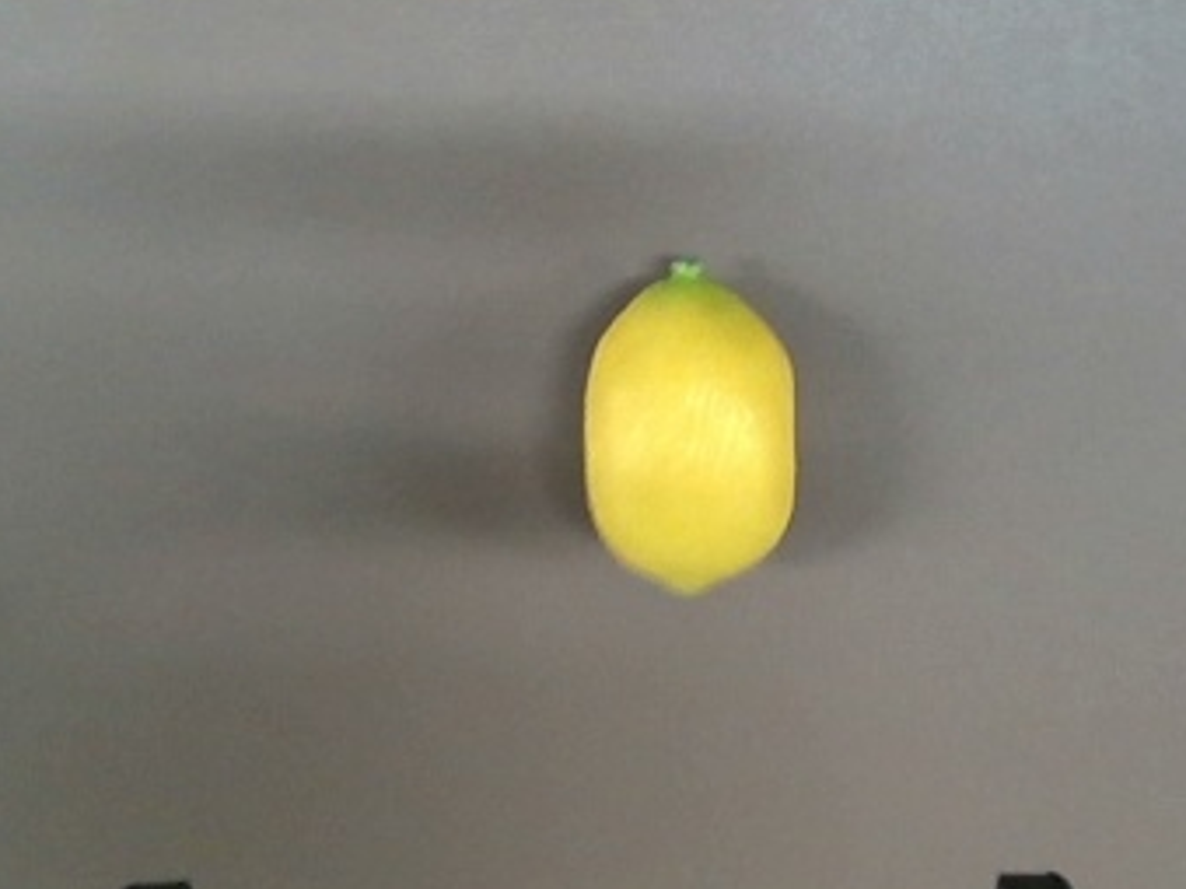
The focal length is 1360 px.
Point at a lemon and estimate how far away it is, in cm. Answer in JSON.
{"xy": [687, 411], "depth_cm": 35.9}
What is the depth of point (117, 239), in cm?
41.4
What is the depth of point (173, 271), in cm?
41.5
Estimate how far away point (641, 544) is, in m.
0.37
